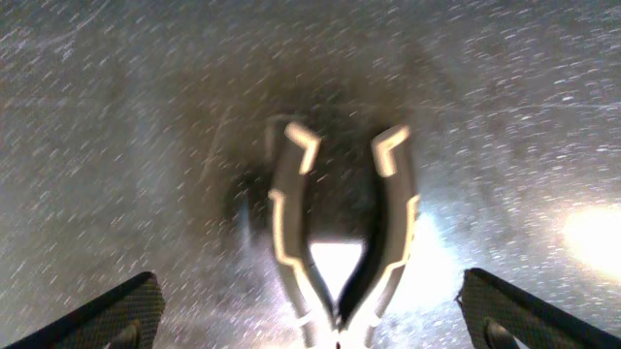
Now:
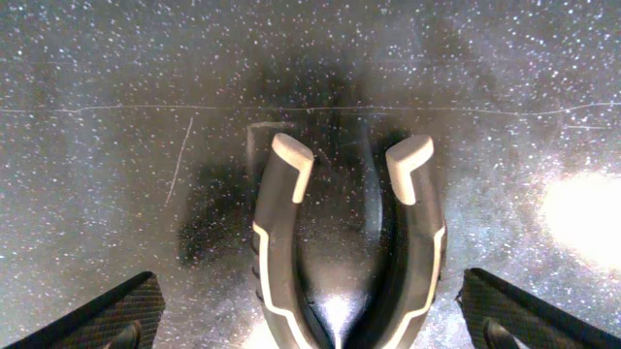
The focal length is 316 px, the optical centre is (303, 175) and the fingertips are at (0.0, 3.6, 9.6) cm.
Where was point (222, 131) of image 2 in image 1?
[248, 121]
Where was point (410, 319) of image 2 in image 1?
[392, 270]
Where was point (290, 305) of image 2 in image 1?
[297, 257]
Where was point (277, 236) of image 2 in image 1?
[289, 199]
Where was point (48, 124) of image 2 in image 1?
[116, 115]
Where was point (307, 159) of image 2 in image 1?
[312, 140]
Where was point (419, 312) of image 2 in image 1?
[399, 264]
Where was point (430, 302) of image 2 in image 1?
[407, 257]
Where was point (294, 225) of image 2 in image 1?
[302, 195]
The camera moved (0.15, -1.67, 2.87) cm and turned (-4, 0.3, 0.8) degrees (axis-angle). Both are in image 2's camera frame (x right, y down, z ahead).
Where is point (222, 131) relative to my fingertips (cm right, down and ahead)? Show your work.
Match in image 1: (248, 121)
Lens distortion: small
Corrected for the turn = (248, 121) rotated by (4, -0.3, -0.8) degrees = (245, 99)
Shift in y = 99 − 131 = -32 px
Pixels from centre = 99 − 175 = -76 px
Depth = (focal length × move down − pixels from centre × move ahead) / shift = (316 × (-1.67) − (-76) × 2.87) / (-32) = (-527.72 − (-218.12)) / (-32) = -309.6 / (-32) = 9.7 cm
Right of the camera = (x − centre x) × depth / focal length = (222 − 303) × 9.7 / 316 = -2.5 cm
Down from the camera = (y − centre y) × depth / focal length = (131 − 175) × 9.7 / 316 = -1.4 cm
Offset = (right, down, depth) − fingertips = (-2.5, -1.4, 9.7) − (0.0, 3.6, 9.6) = (-2.5, -5.0, 0.1) cm
Between the fingers? no
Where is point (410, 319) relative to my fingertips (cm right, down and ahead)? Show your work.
Match in image 1: (392, 270)
Lens distortion: small
Corrected for the turn = (392, 270) rotated by (4, -0.3, -0.8) degrees = (390, 245)
Shift in y = 245 − 319 = -74 px
Pixels from centre = 245 − 175 = 70 px
Depth = (focal length × move down − pixels from centre × move ahead) / shift = (316 × (-1.67) − 70 × 2.87) / (-74) = (-527.72 − 200.9) / (-74) = -728.62 / (-74) = 9.8 cm
Right of the camera = (x − centre x) × depth / focal length = (410 − 303) × 9.8 / 316 = 3.3 cm
Down from the camera = (y − centre y) × depth / focal length = (319 − 175) × 9.8 / 316 = 4.5 cm
Offset = (right, down, depth) − fingertips = (3.3, 4.5, 9.8) − (0.0, 3.6, 9.6) = (3.3, 0.9, 0.2) cm
Between the fingers? maybe
